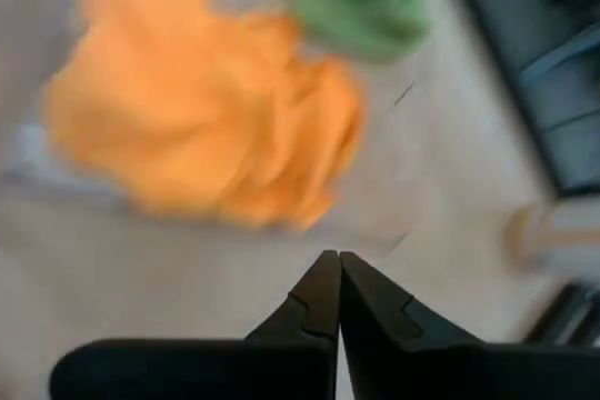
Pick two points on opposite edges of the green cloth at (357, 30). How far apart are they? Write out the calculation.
Real size ~ 11.6 cm
Opposite edges: (306, 30), (427, 30)
Apparent size = 427 - 306 = 121 px
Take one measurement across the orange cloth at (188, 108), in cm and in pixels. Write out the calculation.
Real size ~ 19.0 cm
Opposite edges: (48, 91), (359, 129)
Apparent size = sqrt((359 - 48)**2 + (129 - 91)**2) = 313 px
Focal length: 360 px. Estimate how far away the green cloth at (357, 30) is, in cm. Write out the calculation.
Distance = focal length * real size / apparent size = 360 * 11.6 / 121 = 34.5 cm
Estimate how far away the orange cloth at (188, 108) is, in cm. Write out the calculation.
Distance = focal length * real size / apparent size = 360 * 19.0 / 313 = 21.9 cm
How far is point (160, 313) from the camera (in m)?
0.257
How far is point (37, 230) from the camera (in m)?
0.231
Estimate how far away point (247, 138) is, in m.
0.204
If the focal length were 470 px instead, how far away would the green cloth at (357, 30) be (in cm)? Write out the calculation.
Distance = focal length * real size / apparent size = 470 * 11.6 / 121 = 45.1 cm
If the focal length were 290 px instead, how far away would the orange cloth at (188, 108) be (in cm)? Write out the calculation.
Distance = focal length * real size / apparent size = 290 * 19.0 / 313 = 17.6 cm
